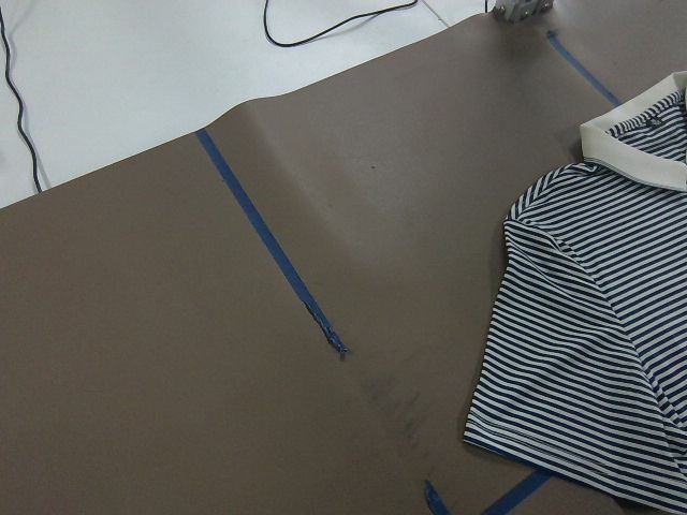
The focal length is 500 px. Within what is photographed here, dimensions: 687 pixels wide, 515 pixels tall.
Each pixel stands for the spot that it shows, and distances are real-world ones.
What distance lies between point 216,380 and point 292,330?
0.220 ft

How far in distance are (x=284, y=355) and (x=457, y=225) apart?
0.629 feet

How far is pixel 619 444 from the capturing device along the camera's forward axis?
0.37 metres

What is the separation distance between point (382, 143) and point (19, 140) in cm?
42.4

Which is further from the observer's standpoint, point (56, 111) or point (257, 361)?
point (56, 111)

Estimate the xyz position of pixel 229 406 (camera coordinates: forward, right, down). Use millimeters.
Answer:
(362, -83, 106)

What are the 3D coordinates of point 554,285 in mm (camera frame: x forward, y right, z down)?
(421, 177, 21)

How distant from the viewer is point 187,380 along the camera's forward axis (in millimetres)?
368

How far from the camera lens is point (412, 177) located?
0.47 metres

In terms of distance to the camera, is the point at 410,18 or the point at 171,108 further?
the point at 410,18

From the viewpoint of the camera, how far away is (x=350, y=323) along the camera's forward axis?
39.7 centimetres

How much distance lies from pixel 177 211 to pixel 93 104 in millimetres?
281

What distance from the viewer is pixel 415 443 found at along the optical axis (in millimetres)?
361

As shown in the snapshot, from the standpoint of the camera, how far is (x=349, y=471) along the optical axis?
34.9 cm

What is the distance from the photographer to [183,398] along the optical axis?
0.36m

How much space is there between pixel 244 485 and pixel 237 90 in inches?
18.91

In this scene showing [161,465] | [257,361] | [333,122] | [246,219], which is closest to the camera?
[161,465]

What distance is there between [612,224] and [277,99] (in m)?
0.34

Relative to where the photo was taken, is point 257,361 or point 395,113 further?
point 395,113

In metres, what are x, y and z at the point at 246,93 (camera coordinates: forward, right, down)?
(0.636, -0.124, -0.212)

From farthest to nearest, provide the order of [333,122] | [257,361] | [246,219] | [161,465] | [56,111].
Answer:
[56,111] → [333,122] → [246,219] → [257,361] → [161,465]

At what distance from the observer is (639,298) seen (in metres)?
0.42

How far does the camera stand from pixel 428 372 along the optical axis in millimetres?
385
